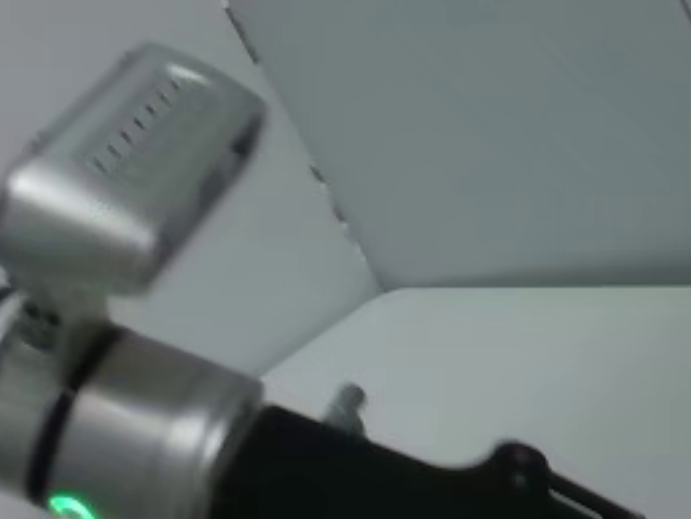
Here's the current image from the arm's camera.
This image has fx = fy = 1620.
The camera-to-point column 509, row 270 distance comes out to 1038 mm.
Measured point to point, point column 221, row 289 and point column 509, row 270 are 201 mm apart.
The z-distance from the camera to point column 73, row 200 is 435 mm.
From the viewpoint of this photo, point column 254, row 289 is 1124 mm away.
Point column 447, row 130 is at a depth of 1005 mm.
